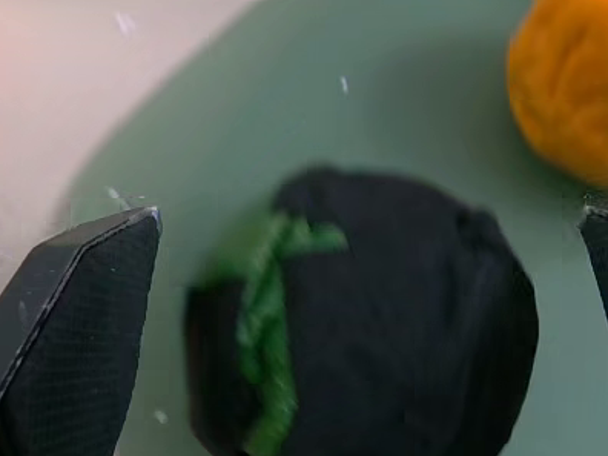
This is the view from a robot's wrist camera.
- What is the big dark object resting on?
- A dull green surface
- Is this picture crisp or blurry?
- Mostly blurry
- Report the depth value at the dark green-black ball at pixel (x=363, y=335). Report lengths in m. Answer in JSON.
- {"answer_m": 0.091}
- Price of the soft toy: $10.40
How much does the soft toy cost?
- The soft toy costs $10.40.
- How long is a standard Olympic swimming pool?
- A standard Olympic swimming pool is 50 metres long.
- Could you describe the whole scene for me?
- A large, dark, rounded object with bright green strips sits on a dull green surface, with part of a rounded orange object in the upper right corner. Dark gripper fingers show at the left and right edges, and a pale pinkish area fills the upper left.
